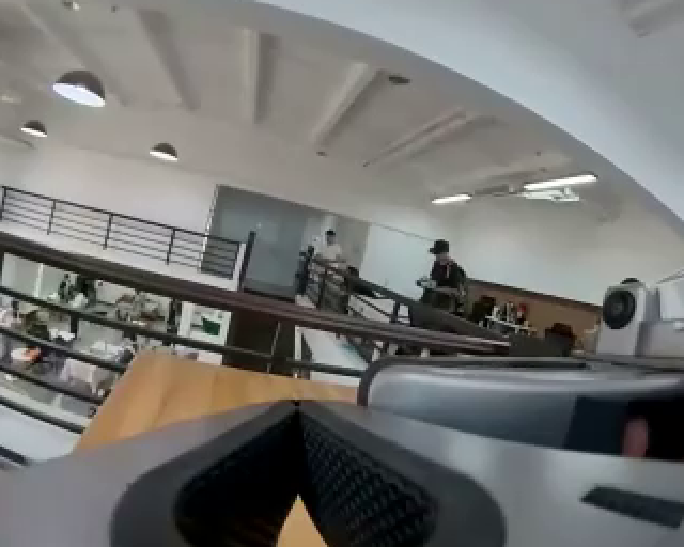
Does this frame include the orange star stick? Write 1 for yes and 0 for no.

0

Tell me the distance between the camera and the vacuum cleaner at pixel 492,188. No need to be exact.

no vacuum cleaner in view

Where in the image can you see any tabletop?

180,389

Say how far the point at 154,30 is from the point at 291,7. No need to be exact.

12 feet

